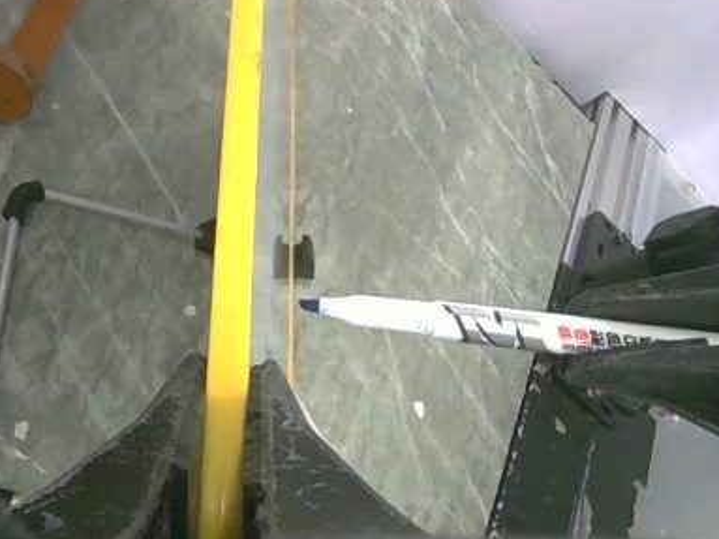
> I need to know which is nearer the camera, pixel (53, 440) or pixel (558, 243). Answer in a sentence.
Of pixel (53, 440) and pixel (558, 243), the shallower in depth is pixel (53, 440).
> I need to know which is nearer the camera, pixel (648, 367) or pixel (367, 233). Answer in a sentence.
Of pixel (648, 367) and pixel (367, 233), the shallower in depth is pixel (648, 367).
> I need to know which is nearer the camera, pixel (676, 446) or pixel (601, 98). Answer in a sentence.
Of pixel (676, 446) and pixel (601, 98), the shallower in depth is pixel (676, 446).
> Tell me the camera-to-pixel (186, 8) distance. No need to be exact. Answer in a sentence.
Looking through the camera, pixel (186, 8) is about 516 millimeters away.
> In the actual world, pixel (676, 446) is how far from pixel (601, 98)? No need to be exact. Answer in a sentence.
The Euclidean distance from pixel (676, 446) to pixel (601, 98) measures 368 millimeters.
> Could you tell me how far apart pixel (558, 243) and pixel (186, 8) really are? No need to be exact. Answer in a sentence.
Measured in 3D, the distance from pixel (558, 243) to pixel (186, 8) is 352 millimeters.
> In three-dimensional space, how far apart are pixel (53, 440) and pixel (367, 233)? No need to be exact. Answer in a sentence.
distance from pixel (53, 440) to pixel (367, 233) is roughly 257 millimeters
